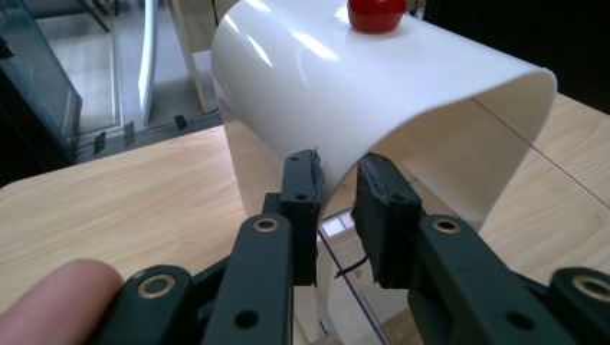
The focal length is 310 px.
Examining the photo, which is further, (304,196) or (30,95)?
(30,95)

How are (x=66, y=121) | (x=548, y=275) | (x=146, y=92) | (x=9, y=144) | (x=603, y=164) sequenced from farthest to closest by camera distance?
(x=146, y=92)
(x=66, y=121)
(x=9, y=144)
(x=603, y=164)
(x=548, y=275)

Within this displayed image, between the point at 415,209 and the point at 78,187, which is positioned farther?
the point at 78,187

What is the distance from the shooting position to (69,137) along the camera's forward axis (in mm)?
1357

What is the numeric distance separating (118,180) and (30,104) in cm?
101.1

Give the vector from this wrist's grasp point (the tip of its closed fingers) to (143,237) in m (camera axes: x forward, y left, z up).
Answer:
(0.207, 0.176, -0.060)

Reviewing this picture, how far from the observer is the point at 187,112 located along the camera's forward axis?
1.594m

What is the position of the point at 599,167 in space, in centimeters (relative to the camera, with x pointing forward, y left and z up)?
(37.9, -35.9, 0.7)

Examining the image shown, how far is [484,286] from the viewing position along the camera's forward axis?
5.4cm

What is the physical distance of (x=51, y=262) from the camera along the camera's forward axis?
0.990ft

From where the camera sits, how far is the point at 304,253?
0.274 ft

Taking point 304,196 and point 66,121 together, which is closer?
point 304,196

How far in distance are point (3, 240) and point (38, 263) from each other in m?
0.059

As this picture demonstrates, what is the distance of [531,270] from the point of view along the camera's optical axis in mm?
287

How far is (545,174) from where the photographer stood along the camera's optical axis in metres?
0.372

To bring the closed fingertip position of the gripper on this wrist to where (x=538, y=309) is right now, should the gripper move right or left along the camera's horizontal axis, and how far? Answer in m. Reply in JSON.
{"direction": "right", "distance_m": 0.028}

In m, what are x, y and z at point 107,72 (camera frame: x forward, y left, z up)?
(1.949, 1.245, 0.631)

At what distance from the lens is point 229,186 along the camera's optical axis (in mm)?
369

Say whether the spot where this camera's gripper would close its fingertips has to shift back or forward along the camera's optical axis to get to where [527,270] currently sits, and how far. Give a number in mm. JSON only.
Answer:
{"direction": "forward", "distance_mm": 173}

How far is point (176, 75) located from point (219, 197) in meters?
1.788

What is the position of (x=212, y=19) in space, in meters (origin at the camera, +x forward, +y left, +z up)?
(1.334, 0.399, 0.659)

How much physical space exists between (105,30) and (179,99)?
1367mm

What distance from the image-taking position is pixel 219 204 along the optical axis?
1.145 feet

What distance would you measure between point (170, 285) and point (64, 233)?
13.89 inches

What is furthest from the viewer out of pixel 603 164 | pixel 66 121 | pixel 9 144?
pixel 66 121

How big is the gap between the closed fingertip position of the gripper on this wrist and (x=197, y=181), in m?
0.297

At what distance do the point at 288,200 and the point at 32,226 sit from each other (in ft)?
1.276
